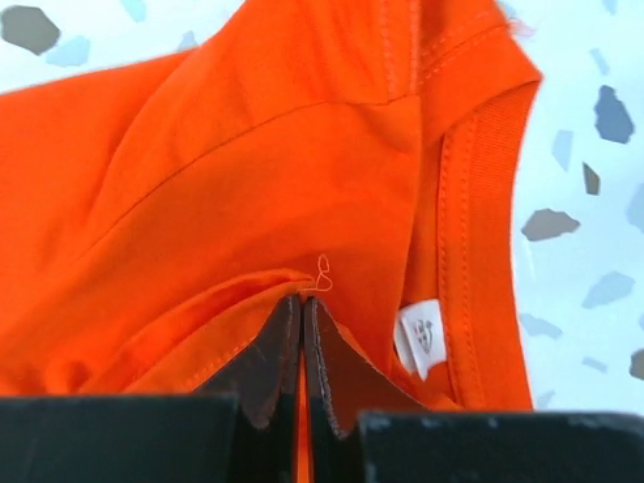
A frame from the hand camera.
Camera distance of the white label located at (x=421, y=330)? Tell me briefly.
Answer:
About 192 mm.
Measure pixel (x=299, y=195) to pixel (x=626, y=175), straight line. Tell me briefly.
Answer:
roughly 121 mm
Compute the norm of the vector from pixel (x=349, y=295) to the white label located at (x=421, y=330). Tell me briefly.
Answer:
Roughly 33 mm.
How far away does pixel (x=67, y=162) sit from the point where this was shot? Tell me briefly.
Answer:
Depth: 178 mm.
